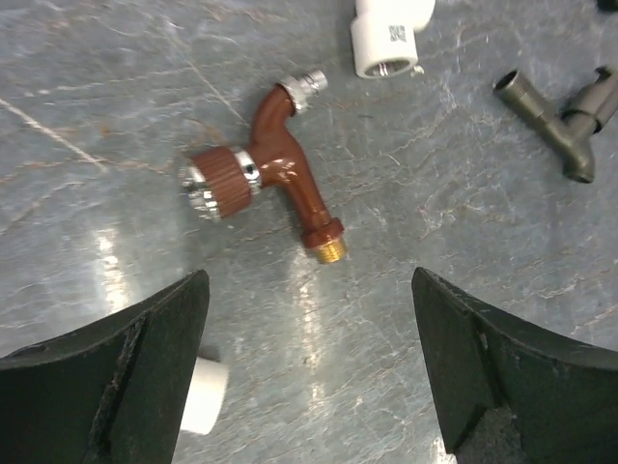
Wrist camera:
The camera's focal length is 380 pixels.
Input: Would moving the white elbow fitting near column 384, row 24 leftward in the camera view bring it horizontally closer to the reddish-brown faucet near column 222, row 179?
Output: Yes
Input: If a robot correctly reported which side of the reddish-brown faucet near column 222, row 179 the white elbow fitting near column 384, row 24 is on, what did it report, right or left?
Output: Right
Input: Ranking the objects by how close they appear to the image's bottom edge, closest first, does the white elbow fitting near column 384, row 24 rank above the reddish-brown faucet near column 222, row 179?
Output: No
